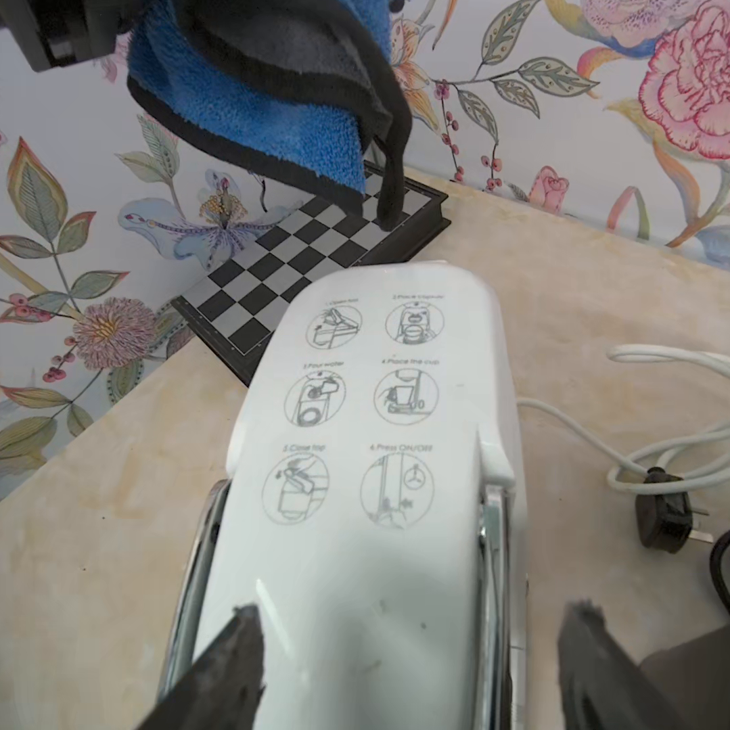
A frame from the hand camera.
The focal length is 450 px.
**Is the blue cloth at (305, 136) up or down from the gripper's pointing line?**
Up.

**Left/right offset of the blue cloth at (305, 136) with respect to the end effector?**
Left 1.5 inches.

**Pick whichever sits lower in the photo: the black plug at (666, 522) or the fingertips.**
The fingertips.

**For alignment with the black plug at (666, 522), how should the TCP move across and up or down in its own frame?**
Right 6.8 inches; down 5.2 inches.

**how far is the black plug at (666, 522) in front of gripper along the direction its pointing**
About 6.8 inches.

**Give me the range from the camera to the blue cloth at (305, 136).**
About 6.2 inches.

